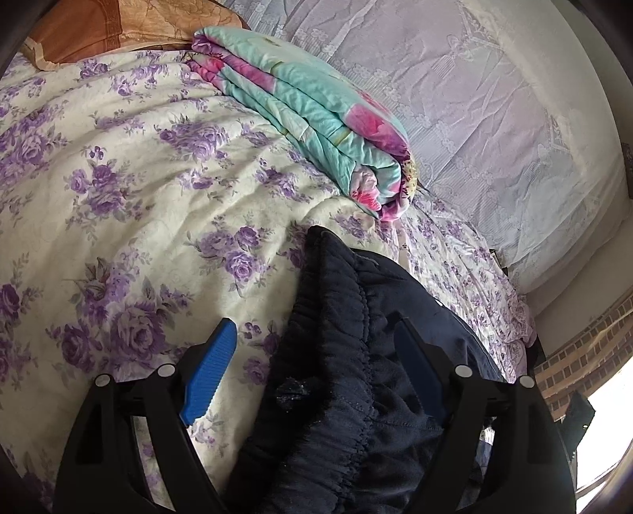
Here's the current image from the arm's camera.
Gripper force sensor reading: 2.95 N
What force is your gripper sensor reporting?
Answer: My gripper force sensor reads 2.95 N.
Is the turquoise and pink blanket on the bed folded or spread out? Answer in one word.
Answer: Folded
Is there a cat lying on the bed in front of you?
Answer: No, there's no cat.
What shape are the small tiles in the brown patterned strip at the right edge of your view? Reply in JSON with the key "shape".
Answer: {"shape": "rectangular"}
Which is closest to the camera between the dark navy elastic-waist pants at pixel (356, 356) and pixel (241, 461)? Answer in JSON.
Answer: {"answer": "pixel (241, 461)"}
